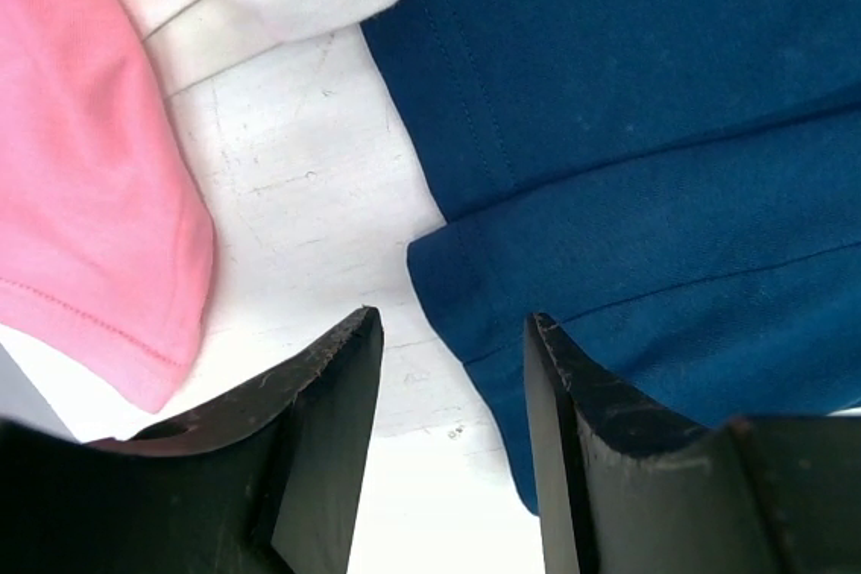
If the gripper were to line up with the navy cloth seen at (684,104), would it shift left or right? Answer: right
How far does the pink cloth seen at (104,220) sit to either side of the jaws? (Unit: cm) Count left as positive. Answer: 11
Tell me how far into the scene the pink cloth seen at (104,220) sits, measured from the camera. (Unit: cm) Answer: 19
